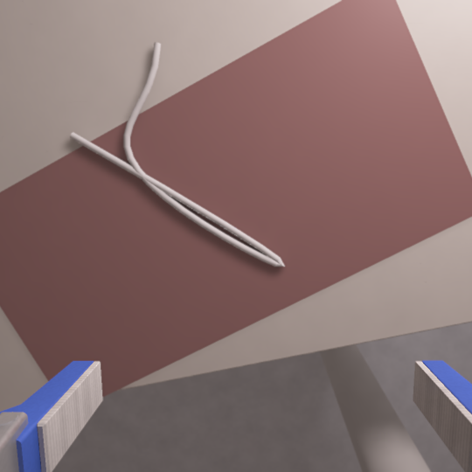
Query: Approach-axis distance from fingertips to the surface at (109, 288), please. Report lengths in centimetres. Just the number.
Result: 27.1
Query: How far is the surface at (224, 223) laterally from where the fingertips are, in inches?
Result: left 1.3
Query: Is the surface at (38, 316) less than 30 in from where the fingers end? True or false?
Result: true
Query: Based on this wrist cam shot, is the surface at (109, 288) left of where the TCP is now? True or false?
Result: true
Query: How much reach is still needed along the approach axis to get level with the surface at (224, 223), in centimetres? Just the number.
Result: 26.3
